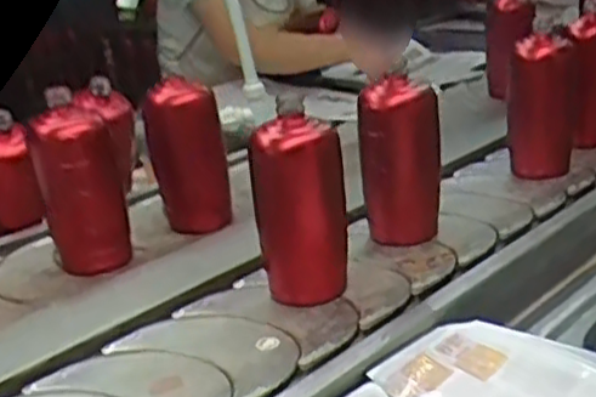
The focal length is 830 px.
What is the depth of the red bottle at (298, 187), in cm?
79.0
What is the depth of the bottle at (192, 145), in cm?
99.0
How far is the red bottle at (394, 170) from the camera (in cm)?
91.9
